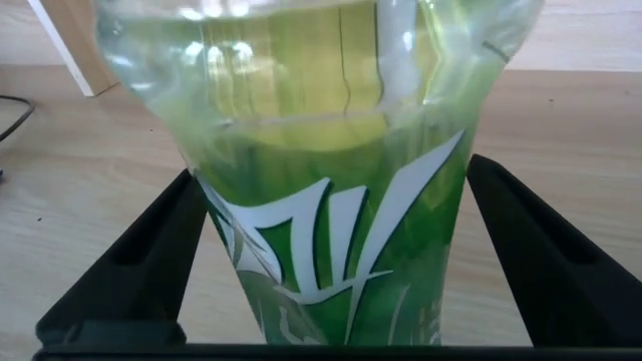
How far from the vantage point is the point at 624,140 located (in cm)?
23.3

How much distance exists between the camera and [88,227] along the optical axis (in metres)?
0.232

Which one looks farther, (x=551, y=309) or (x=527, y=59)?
(x=527, y=59)

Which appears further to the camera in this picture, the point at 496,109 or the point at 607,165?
the point at 496,109

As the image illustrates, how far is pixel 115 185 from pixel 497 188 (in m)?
0.271

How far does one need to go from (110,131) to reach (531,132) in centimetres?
38.6

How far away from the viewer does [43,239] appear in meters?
0.229

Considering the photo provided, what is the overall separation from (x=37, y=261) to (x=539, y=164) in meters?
0.340

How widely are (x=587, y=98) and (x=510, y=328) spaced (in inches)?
9.24

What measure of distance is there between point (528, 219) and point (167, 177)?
248 millimetres

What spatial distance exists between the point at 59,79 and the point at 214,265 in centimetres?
48.7

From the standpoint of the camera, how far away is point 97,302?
6.6cm

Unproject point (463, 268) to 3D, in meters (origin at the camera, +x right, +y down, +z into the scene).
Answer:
(0.077, 0.045, 0.173)

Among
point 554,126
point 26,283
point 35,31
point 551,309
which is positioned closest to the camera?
point 551,309

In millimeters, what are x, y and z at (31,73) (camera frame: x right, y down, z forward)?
(-466, -180, 535)

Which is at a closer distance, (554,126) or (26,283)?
(26,283)

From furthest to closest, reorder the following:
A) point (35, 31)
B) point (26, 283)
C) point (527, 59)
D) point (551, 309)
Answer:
point (35, 31)
point (527, 59)
point (26, 283)
point (551, 309)

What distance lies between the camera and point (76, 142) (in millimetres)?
330

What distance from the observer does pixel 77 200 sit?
256mm

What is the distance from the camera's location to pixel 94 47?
42.0 centimetres

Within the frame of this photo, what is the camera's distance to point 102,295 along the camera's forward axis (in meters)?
0.067

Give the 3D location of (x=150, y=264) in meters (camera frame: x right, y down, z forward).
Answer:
(-0.038, 0.018, 0.075)

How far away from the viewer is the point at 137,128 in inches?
13.15
